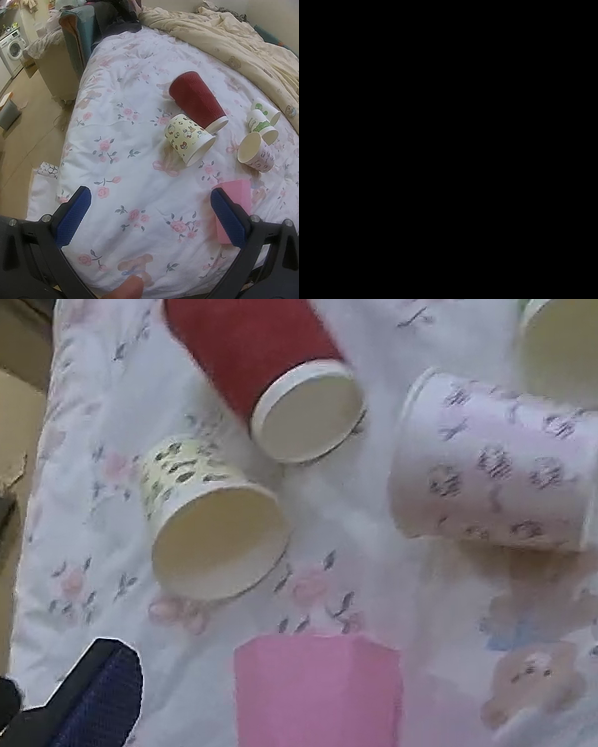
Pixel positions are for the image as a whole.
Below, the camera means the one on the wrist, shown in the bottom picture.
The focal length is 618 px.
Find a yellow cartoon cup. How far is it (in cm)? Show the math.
Location: (210, 515)
Edges: (149, 525), (280, 506)
Apparent size = √((280 − 149)² + (525 − 506)²) = 132 px
Actual size ≈ 6.4 cm
Depth = focal length × actual size / apparent size = 618 × 6.4 / 132 = 30.0 cm
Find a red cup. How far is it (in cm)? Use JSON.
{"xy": [260, 355], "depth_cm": 30.2}
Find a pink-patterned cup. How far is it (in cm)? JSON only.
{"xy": [500, 475], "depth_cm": 21.1}
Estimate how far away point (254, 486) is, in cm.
28.6
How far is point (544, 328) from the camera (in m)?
0.228
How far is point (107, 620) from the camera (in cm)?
36.0
